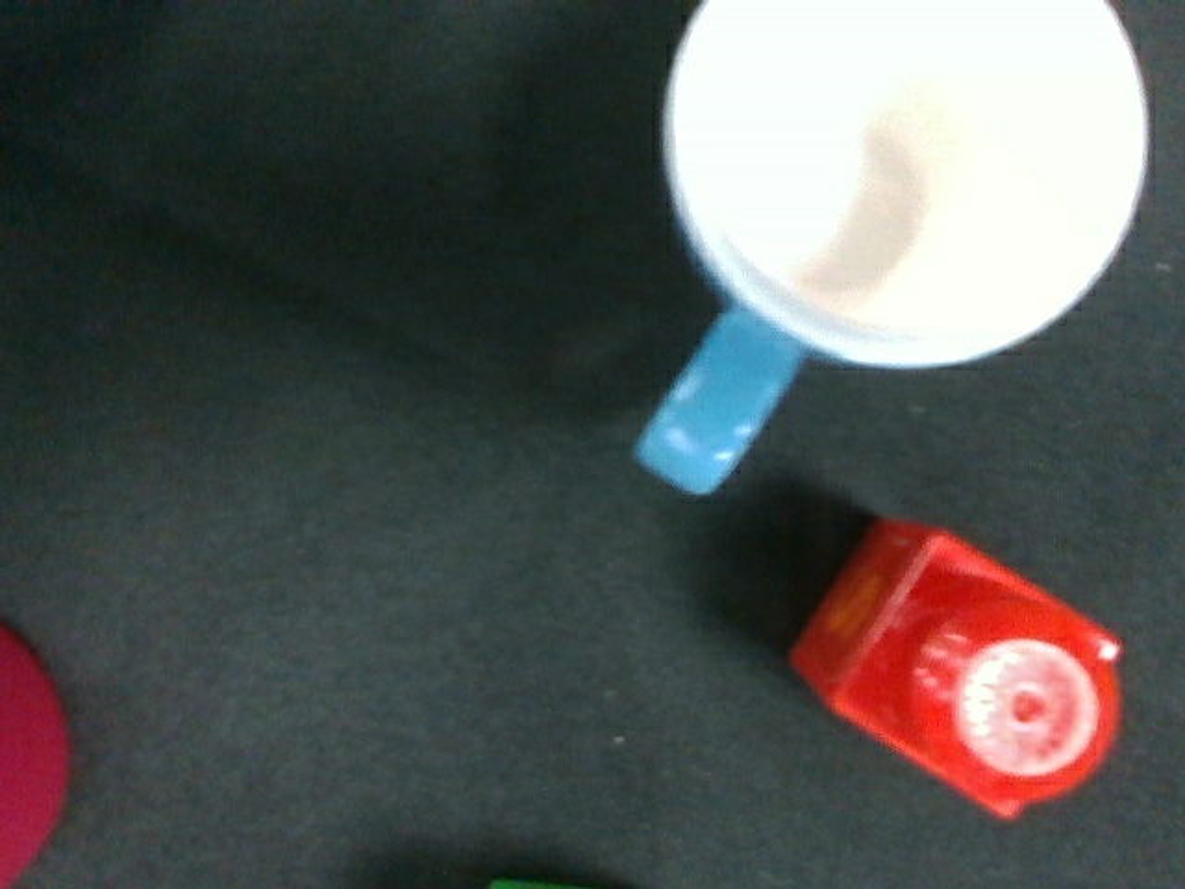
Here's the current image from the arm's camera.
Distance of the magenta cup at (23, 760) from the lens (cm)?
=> The magenta cup at (23, 760) sits about 18.9 cm away.
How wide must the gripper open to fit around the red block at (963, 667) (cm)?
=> 3.1 cm or so.
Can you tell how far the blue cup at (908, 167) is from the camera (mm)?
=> Approximately 195 mm.
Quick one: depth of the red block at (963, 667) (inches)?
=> 5.9 in from the camera.
